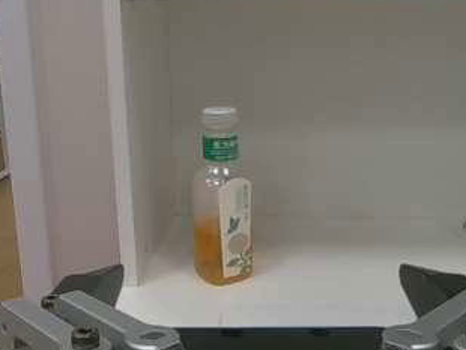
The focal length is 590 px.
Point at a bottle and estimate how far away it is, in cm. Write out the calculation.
Location: (221, 193)
Opposite edges: (221, 107), (221, 284)
Apparent size = 284 − 107 = 177 px
Physical size ≈ 20.5 cm
Distance from the camera = focal length × physical size ÷ apparent size = 590 × 20.5 ÷ 177 = 68.3 cm
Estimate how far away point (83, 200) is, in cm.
93.6
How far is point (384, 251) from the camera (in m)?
0.77
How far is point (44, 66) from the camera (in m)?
0.89
